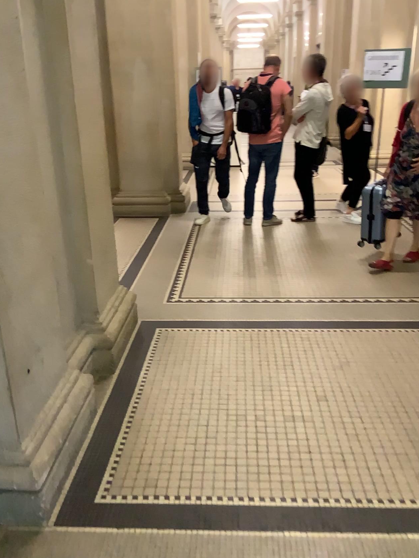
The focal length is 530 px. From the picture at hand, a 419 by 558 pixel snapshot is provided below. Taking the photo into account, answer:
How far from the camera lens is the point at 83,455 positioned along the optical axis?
2.25m

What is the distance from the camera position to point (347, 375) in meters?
2.84

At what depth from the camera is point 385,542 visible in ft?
5.85

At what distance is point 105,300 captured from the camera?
10.3ft

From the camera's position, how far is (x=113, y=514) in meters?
1.92

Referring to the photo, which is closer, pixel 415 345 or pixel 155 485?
pixel 155 485

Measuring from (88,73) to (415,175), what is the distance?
276 centimetres

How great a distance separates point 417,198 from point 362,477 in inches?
114

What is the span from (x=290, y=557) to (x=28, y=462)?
0.95 metres

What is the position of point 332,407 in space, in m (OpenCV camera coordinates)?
(0.60, 0.62, 2.55)

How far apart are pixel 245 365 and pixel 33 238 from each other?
1.45 metres

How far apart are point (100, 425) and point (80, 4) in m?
2.00

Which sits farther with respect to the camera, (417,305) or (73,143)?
(417,305)

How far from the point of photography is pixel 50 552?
177 cm

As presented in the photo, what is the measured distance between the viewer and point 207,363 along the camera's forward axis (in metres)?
3.00

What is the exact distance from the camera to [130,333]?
336 centimetres

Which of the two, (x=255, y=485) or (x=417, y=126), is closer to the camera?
(x=255, y=485)

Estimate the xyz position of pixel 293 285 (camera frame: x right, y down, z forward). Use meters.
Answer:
(0.65, 0.05, 4.11)

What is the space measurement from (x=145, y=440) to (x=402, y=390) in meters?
1.32

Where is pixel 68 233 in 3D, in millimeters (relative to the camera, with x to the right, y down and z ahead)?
(-711, -230, 2677)

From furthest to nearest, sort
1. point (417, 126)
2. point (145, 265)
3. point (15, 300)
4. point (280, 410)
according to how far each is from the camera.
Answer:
point (145, 265)
point (417, 126)
point (280, 410)
point (15, 300)

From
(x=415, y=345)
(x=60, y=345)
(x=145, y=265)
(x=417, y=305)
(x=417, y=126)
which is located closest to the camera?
(x=60, y=345)

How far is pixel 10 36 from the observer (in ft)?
5.83
